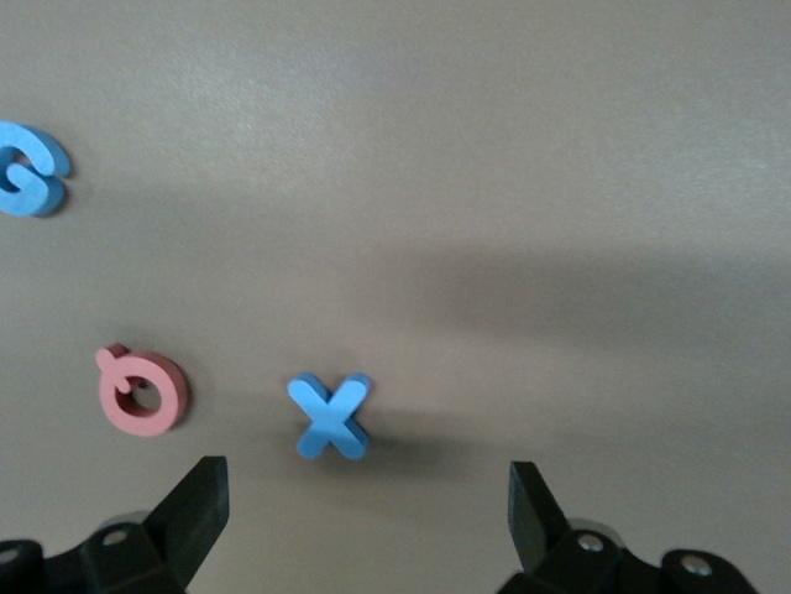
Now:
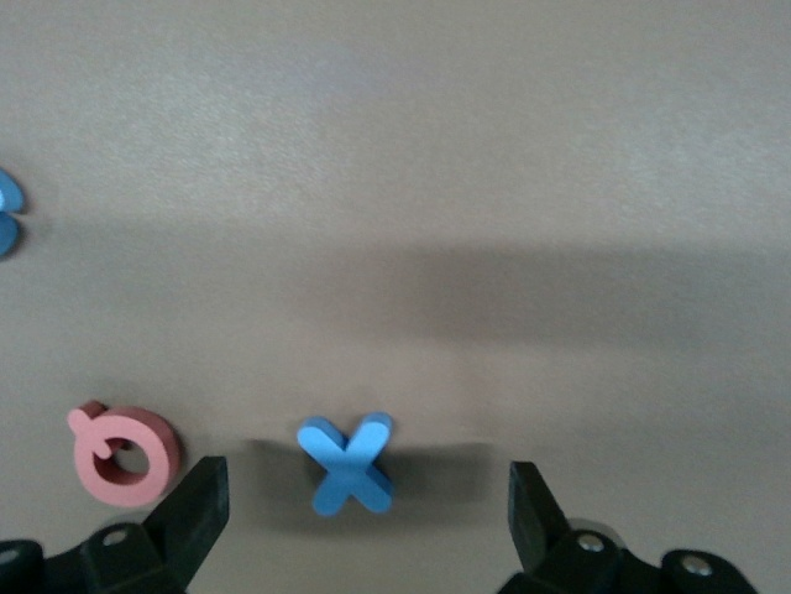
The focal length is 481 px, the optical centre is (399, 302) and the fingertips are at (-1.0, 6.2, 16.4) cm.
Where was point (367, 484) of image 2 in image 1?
[345, 434]
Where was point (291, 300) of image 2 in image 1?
[291, 270]
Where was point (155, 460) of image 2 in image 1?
[166, 399]
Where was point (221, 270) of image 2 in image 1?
[233, 240]
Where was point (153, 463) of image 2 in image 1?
[165, 401]
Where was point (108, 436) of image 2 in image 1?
[128, 374]
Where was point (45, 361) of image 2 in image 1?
[79, 306]
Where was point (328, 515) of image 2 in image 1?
[309, 458]
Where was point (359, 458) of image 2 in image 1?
[339, 411]
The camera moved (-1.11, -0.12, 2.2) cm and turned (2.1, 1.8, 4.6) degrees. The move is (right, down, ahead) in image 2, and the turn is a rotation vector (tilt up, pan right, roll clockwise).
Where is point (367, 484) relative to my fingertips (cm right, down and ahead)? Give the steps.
Same point in image 1: (345, 434)
Lens distortion: small
Corrected for the turn = (345, 434) rotated by (-2.1, -1.8, -4.6) degrees = (341, 458)
Shift in x = 341 − 367 = -26 px
Pixels from centre = 341 − 399 = -58 px
Depth = (focal length × move right − pixels from centre × move ahead) ÷ shift = (481 × (-1.11) − (-58) × 2.2) ÷ (-26) = (-533.91 − (-127.6)) ÷ (-26) = -406.31 ÷ (-26) = 15.6 cm
Right of the camera = (x − centre x) × depth ÷ focal length = (367 − 399) × 15.6 ÷ 481 = -1.0 cm
Down from the camera = (y − centre y) × depth ÷ focal length = (484 − 302) × 15.6 ÷ 481 = 5.9 cm
From the fingertips = (right, down, depth) − fingertips = (-1.0, 5.9, 15.6) − (-1.0, 6.2, 16.4) = (0.0, -0.3, -0.8) cm
Would the fingertips close on that exact spot? yes
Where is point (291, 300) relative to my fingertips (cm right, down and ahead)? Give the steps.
Same point in image 1: (291, 270)
Lens distortion: small
Corrected for the turn = (291, 270) rotated by (-2.1, -1.8, -4.6) degrees = (274, 297)
Shift in x = 274 − 291 = -17 px
Pixels from centre = 274 − 399 = -125 px
Depth = (focal length × move right − pixels from centre × move ahead) ÷ shift = (481 × (-1.11) − (-125) × 2.2) ÷ (-17) = (-533.91 − (-275)) ÷ (-17) = -258.91 ÷ (-17) = 15.2 cm
Right of the camera = (x − centre x) × depth ÷ focal length = (291 − 399) × 15.2 ÷ 481 = -3.4 cm
Down from the camera = (y − centre y) × depth ÷ focal length = (300 − 302) × 15.2 ÷ 481 = -0.1 cm
From the fingertips = (right, down, depth) − fingertips = (-3.4, -0.1, 15.2) − (-1.0, 6.2, 16.4) = (-2.4, -6.3, -1.2) cm
Would the fingertips close on that exact spot? no
